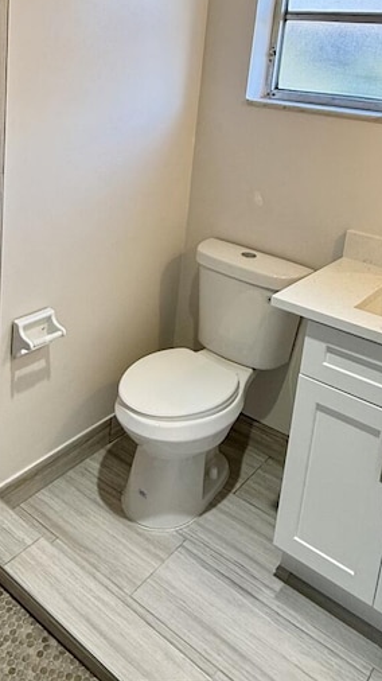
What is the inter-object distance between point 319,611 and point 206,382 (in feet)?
2.34

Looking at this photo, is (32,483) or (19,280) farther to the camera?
(32,483)

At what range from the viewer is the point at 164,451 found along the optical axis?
218 centimetres

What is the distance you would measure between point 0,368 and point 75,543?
63 centimetres

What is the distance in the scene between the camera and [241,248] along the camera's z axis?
254 cm

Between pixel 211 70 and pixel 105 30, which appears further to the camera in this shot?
pixel 211 70

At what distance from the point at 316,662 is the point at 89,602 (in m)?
0.64

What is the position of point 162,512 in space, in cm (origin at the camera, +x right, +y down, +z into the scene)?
(-12, 54, 236)

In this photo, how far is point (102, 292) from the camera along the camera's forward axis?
92.8 inches

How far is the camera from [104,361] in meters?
2.52

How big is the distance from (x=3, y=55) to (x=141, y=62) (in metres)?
0.65

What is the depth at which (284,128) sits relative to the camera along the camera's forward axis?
232cm

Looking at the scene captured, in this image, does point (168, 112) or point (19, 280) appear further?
point (168, 112)

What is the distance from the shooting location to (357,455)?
194cm

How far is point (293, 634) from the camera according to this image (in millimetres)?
2116

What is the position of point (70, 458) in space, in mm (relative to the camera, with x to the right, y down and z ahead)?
(-464, 413, 2509)

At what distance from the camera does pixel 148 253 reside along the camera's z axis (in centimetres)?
255

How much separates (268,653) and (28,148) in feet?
5.14

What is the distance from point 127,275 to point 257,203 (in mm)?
589

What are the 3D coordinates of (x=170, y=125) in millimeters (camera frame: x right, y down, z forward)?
(-77, -846, 2370)

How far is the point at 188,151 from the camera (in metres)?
2.55
